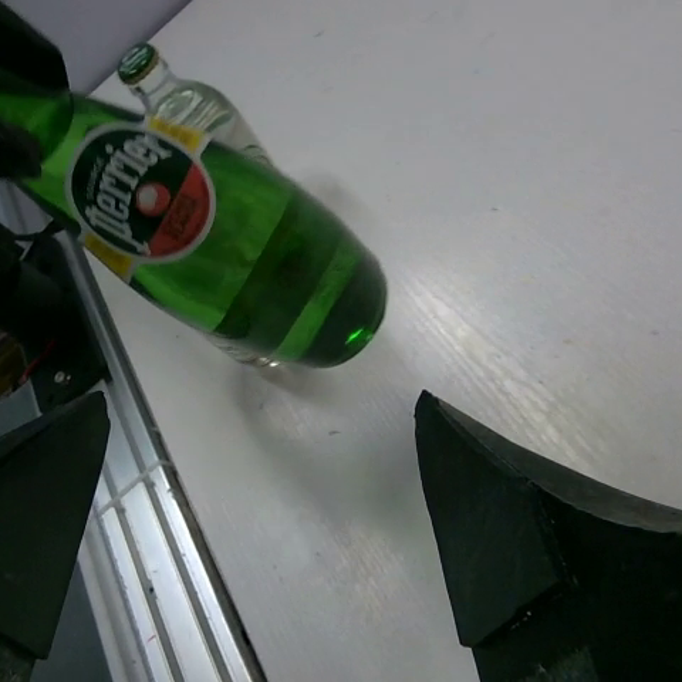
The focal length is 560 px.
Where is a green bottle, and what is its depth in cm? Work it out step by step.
Position in the image: (205, 230)
Opposite edges: (127, 282), (201, 135)
Size in the image = √((201 − 127)² + (282 − 135)²) = 165 px
True size ≈ 5.3 cm
Distance from the camera = focal length × true size ÷ size in the image = 560 × 5.3 ÷ 165 = 18.0 cm
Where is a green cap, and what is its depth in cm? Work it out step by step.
Position in the image: (142, 57)
Opposite edges: (120, 79), (152, 47)
Size in the image = √((152 − 120)² + (79 − 47)²) = 45 px
True size ≈ 2.6 cm
Distance from the camera = focal length × true size ÷ size in the image = 560 × 2.6 ÷ 45 = 32.4 cm
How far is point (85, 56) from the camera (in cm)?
65.5
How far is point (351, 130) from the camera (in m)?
0.455
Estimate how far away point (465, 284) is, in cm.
35.3
